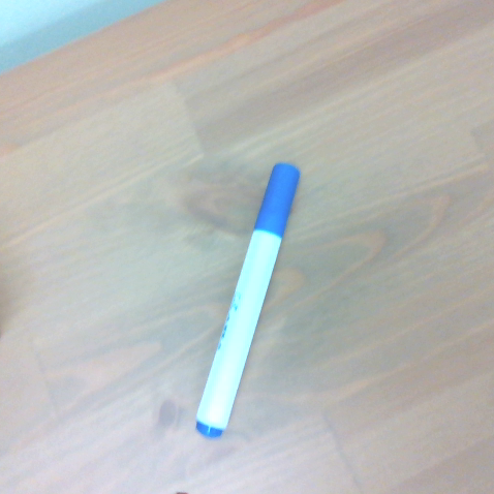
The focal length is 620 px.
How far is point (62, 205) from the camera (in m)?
0.33
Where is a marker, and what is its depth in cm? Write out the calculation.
Position in the image: (219, 395)
Edges: (207, 436), (287, 164)
Size in the image = √((287 − 207)² + (436 − 164)²) = 284 px
Real size ≈ 14.0 cm
Depth = focal length × real size / size in the image = 620 × 14.0 / 284 = 30.6 cm
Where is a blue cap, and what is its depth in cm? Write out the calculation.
Position in the image: (281, 188)
Edges: (269, 230), (288, 165)
Size in the image = √((288 − 269)² + (230 − 165)²) = 68 px
Real size ≈ 3.6 cm
Depth = focal length × real size / size in the image = 620 × 3.6 / 68 = 32.8 cm
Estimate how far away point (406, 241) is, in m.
0.32
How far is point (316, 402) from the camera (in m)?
0.31
